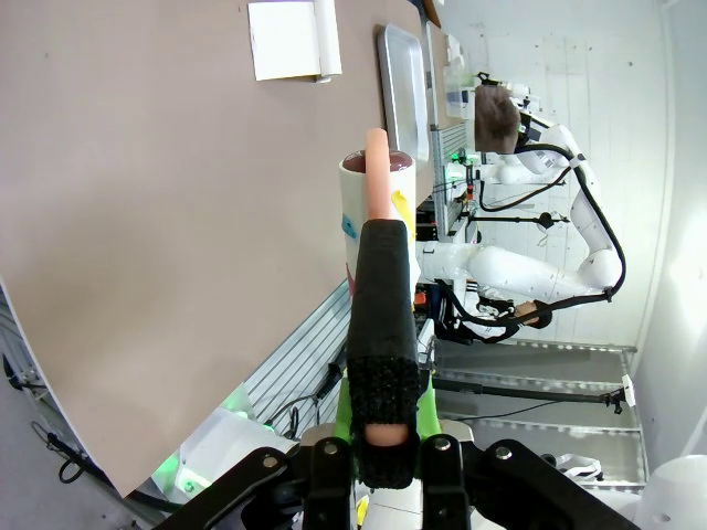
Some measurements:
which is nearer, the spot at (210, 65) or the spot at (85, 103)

the spot at (85, 103)

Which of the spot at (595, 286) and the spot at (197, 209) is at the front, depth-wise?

the spot at (197, 209)

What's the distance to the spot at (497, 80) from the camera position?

130.4 inches

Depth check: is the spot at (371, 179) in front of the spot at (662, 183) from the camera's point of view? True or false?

true

